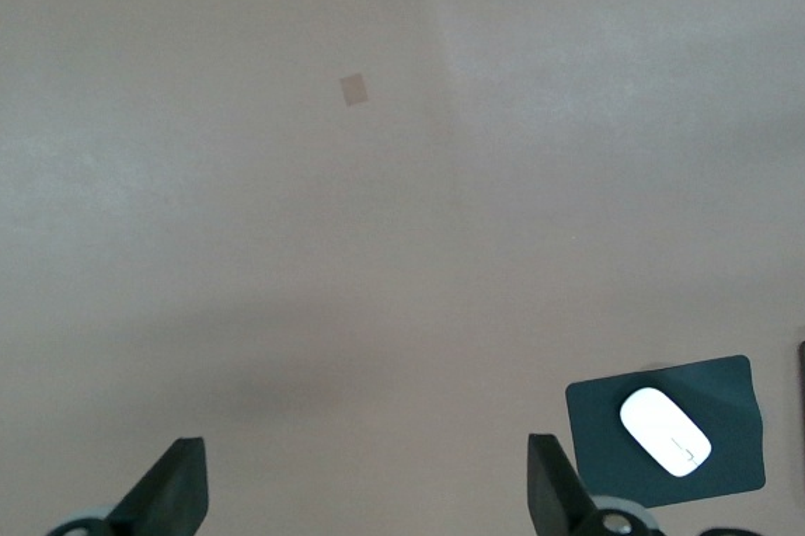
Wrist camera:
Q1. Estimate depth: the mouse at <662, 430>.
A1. ~588 millimetres

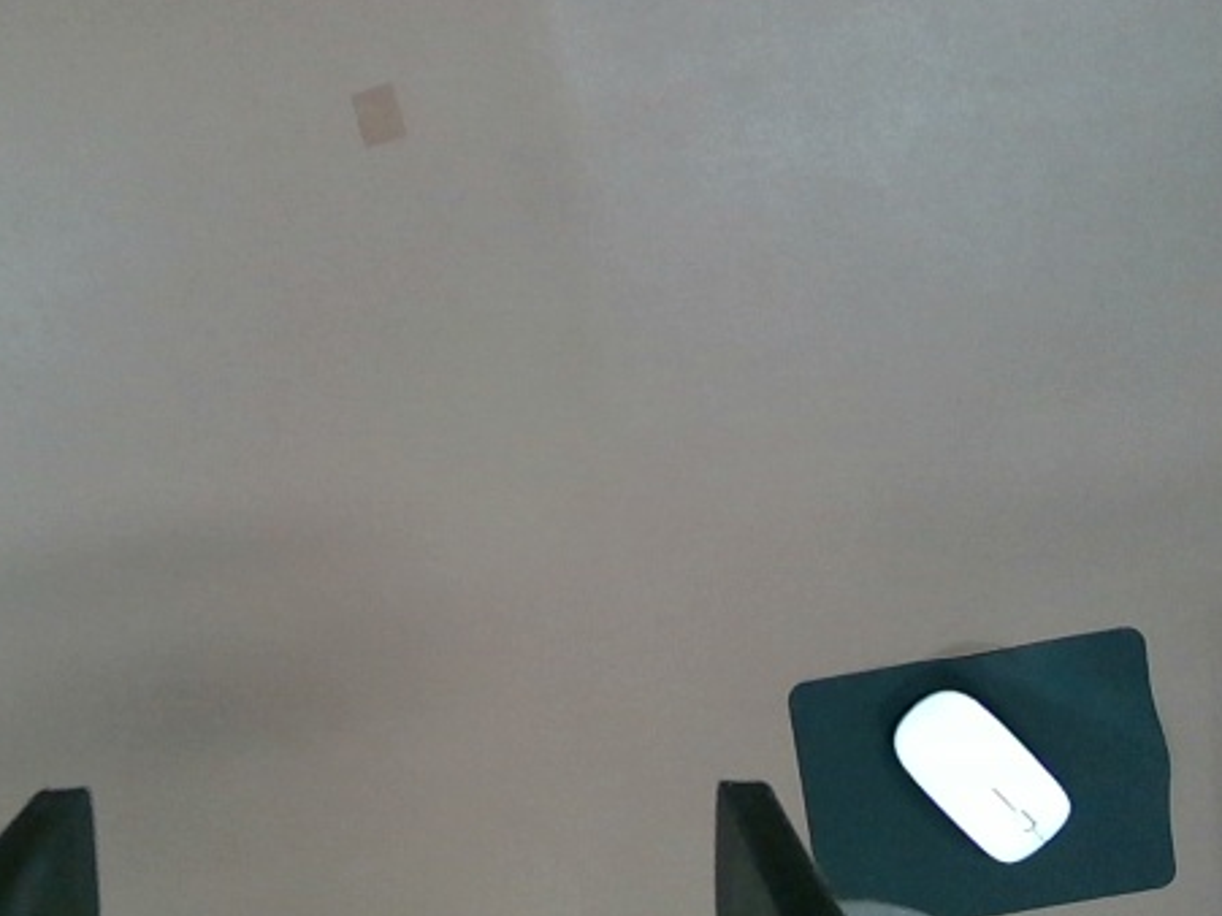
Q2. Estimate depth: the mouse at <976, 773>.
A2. ~588 millimetres

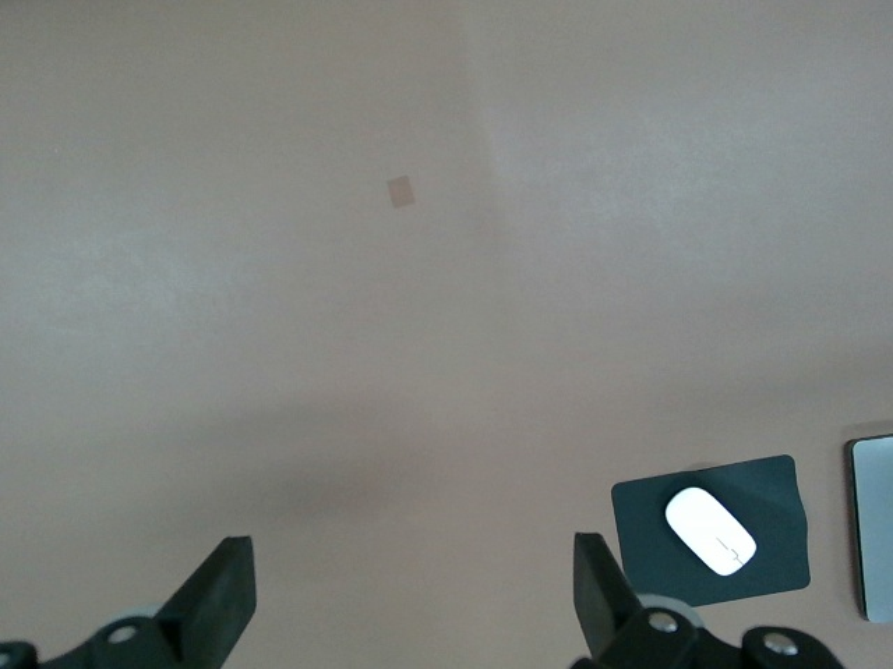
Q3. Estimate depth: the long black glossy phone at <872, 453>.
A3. ~594 millimetres

